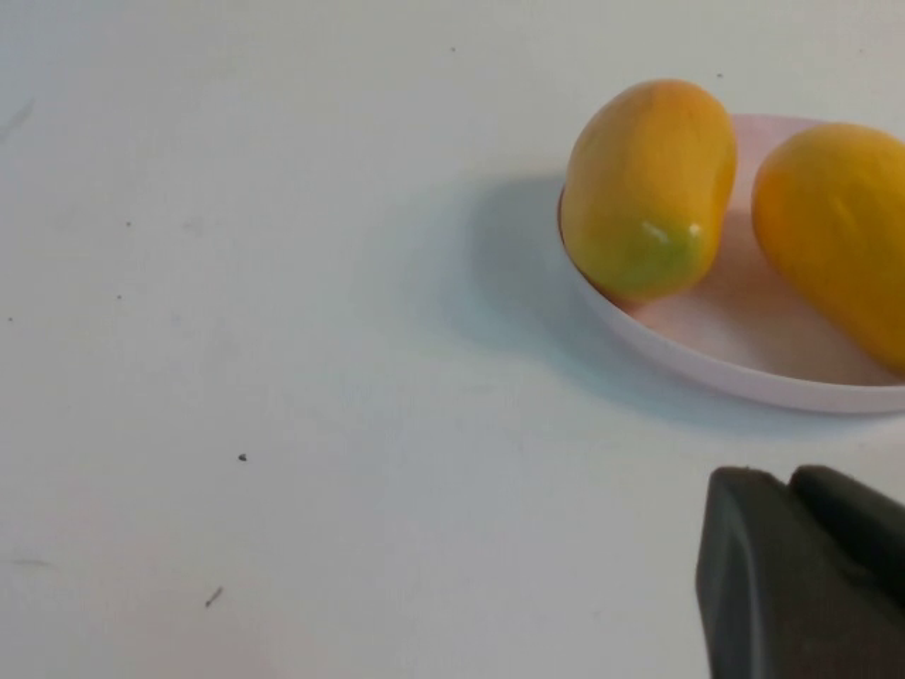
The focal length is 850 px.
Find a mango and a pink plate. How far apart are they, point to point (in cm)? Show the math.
Mango: at (652, 163), depth ≈ 29.1 cm
Pink plate: at (740, 333), depth ≈ 31.8 cm
Gap across the image ≈ 6.9 cm
Depth gap = 31.8 - 29.1 = 2.7 cm
Distance = sqrt(gap across the image^2 + depth gap^2) = sqrt(6.9^2 + 2.7^2) = 7.4 cm
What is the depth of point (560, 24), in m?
0.541
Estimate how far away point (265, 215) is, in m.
0.391
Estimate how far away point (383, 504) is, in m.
0.268
